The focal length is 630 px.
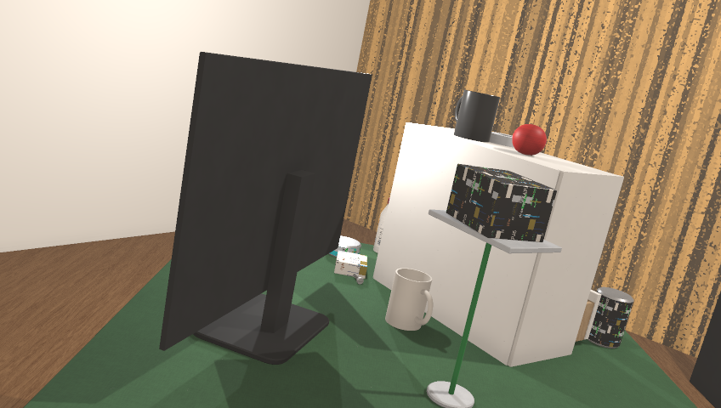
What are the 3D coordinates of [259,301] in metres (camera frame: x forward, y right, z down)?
(1.172, -0.187, 0.180)

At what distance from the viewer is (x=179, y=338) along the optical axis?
82.2 cm

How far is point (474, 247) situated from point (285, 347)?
0.414 metres

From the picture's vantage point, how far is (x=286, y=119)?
37.53 inches

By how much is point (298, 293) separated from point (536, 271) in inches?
18.39

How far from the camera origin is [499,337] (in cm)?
115.1

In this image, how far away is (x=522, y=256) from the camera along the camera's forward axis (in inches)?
43.86

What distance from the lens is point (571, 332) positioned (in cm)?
122.1

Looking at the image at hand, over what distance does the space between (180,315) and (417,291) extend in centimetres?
50.3

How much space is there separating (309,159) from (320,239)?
21.4 cm

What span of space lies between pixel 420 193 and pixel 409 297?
24.5 cm

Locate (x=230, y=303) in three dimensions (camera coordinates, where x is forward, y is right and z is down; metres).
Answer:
(0.936, -0.192, 0.148)

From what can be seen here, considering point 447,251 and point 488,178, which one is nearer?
point 488,178

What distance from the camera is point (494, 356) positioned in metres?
1.160

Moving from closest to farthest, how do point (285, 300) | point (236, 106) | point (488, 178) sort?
point (236, 106) < point (488, 178) < point (285, 300)

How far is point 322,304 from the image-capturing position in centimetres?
124.1

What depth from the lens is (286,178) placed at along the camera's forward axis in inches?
39.54

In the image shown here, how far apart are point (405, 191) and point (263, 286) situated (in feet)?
1.470

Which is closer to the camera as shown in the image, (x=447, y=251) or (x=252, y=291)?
(x=252, y=291)

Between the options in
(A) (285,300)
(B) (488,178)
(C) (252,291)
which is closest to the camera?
(B) (488,178)

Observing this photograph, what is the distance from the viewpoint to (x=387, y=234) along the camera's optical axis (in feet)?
4.632

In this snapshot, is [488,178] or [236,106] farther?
[488,178]

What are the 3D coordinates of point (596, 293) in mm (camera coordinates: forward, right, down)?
(1279, 477, 181)
